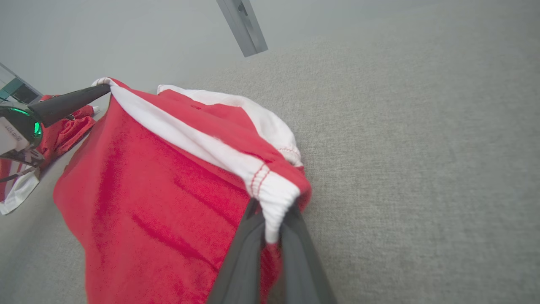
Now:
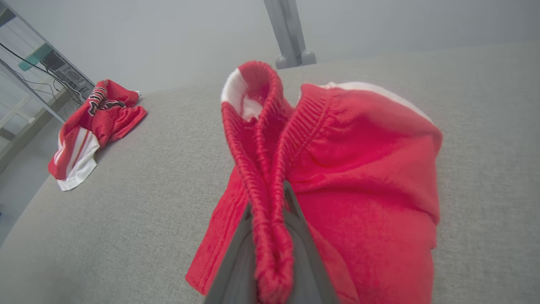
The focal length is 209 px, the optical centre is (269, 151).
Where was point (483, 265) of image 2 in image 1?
[460, 222]
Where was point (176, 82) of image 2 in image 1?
hidden
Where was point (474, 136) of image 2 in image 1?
[430, 75]
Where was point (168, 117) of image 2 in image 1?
hidden
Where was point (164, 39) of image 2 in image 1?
[128, 56]
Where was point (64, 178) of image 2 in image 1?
[3, 200]
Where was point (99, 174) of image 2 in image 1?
[38, 192]
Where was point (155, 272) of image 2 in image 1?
[61, 290]
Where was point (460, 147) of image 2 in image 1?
[414, 89]
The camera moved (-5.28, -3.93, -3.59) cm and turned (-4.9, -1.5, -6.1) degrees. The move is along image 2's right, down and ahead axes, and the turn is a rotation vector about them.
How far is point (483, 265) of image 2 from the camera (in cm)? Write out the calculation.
Same point in image 1: (460, 222)
Lens distortion: too large to triangulate
Depth by eye ~ 12.0 cm
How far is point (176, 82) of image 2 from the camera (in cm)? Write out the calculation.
Same point in image 1: hidden, so can't triangulate
Depth by eye ~ 82.7 cm
